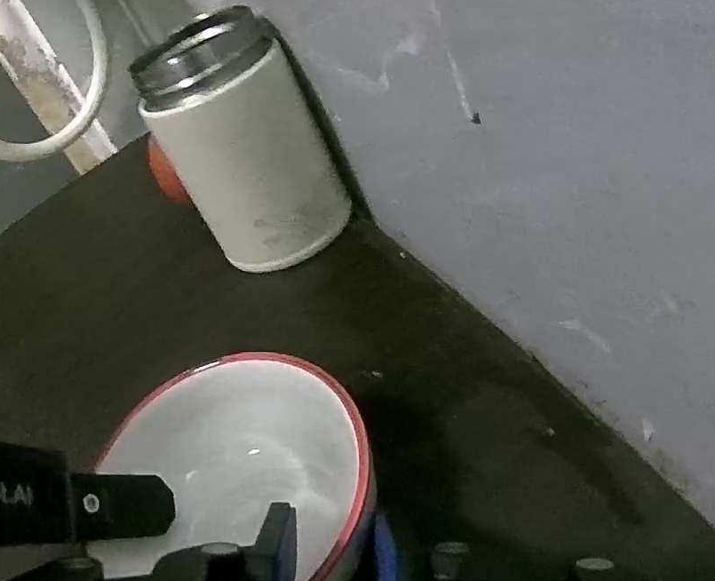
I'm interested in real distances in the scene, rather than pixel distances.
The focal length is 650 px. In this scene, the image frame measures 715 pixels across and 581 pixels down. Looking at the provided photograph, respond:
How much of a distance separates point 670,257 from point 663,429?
0.205 ft

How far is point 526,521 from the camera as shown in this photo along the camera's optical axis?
174mm

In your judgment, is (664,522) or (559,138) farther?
(664,522)

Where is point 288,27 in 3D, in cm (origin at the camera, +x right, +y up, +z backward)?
(-2.7, 10.5, -24.7)

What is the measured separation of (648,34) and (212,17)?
214 mm

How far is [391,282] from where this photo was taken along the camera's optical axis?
269 millimetres

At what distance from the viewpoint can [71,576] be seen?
0.252 feet

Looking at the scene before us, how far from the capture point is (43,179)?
1.063 m

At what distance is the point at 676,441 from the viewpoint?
0.159 meters

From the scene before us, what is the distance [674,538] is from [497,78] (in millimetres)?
127

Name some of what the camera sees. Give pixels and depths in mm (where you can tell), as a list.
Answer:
- red ball (163, 171)
- white jar (248, 146): 262 mm

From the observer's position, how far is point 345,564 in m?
0.133

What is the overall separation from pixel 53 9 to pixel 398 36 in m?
0.610

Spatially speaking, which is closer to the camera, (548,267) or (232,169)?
(548,267)

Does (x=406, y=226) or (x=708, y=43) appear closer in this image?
(x=708, y=43)

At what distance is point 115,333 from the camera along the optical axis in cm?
31.5

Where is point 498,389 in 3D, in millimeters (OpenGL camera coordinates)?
(47, -32, -212)

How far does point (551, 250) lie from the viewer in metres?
0.169
